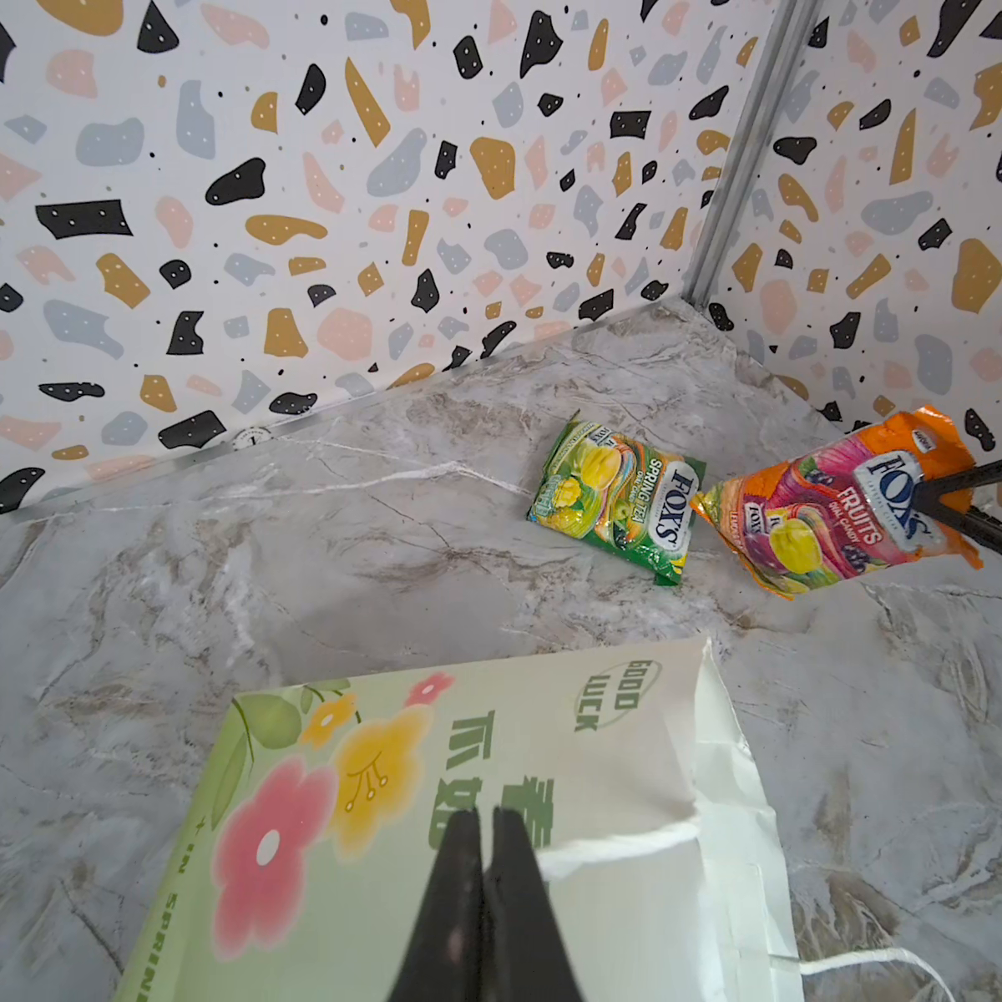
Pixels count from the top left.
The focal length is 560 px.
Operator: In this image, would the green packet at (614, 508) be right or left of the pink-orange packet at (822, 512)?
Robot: left
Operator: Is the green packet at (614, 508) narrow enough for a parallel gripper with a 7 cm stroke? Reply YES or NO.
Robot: NO
